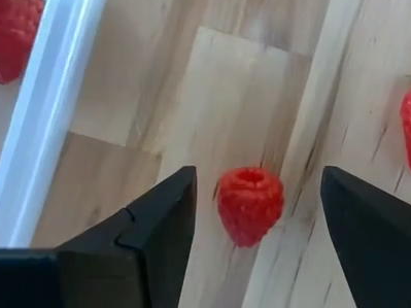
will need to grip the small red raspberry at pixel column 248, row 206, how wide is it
~2.2 cm
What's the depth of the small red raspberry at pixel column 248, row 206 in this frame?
~11.0 cm
